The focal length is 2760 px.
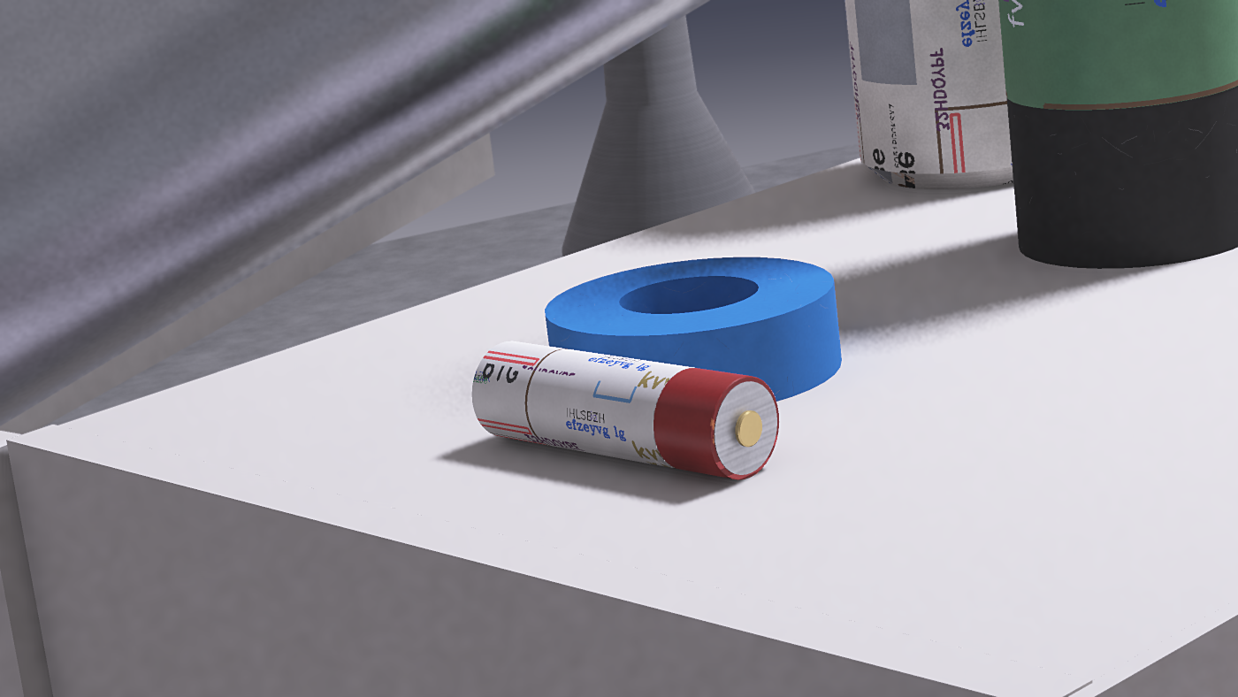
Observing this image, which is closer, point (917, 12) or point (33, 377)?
point (33, 377)

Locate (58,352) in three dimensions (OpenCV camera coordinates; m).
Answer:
(-0.064, 0.000, 0.313)

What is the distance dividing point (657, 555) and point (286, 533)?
0.301ft

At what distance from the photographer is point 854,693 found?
1.507ft

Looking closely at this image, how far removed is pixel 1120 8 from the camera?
26.08 inches

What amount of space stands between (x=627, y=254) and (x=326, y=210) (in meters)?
0.44

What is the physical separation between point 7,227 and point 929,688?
19.9cm

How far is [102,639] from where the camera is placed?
2.096 ft

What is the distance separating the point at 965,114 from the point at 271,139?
492 mm

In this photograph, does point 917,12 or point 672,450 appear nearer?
point 672,450

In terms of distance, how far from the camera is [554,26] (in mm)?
308

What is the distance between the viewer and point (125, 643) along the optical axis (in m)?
0.63

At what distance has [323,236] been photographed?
517.1 cm

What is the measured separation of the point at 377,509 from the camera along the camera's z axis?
563mm

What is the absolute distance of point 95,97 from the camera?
0.30 m

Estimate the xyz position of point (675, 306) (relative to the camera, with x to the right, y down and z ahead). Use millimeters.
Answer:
(13, -10, 645)

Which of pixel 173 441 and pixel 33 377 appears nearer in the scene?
pixel 33 377

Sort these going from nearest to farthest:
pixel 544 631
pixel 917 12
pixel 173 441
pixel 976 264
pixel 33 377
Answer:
pixel 33 377
pixel 544 631
pixel 173 441
pixel 976 264
pixel 917 12

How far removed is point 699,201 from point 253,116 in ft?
2.14

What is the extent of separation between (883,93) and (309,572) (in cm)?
28.2

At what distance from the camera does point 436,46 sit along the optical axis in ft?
0.99

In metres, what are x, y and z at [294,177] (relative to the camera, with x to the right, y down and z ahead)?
(-0.036, -0.019, 0.308)

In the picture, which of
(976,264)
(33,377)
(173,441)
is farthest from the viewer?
(976,264)
